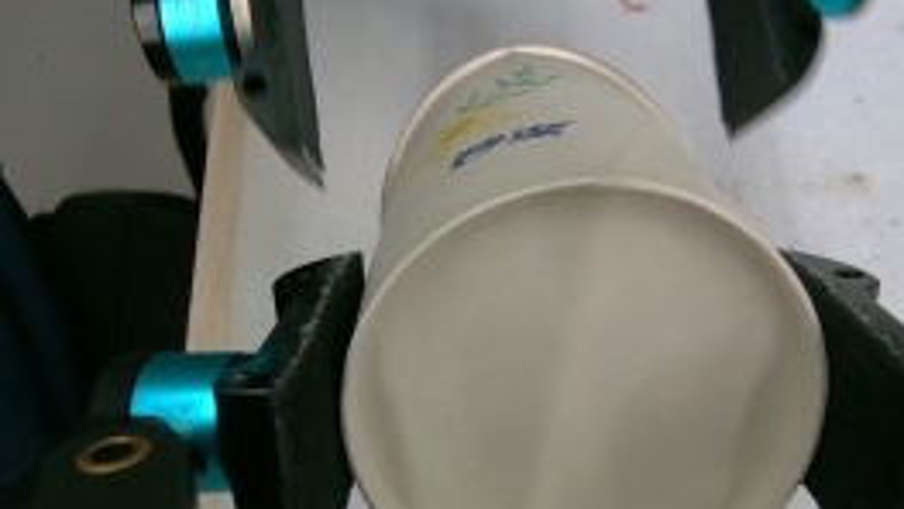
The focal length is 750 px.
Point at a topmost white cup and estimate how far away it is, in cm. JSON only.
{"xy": [586, 373], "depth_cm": 8.5}
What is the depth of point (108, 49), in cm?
103.7
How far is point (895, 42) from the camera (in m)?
0.288
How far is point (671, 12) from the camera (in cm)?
29.2
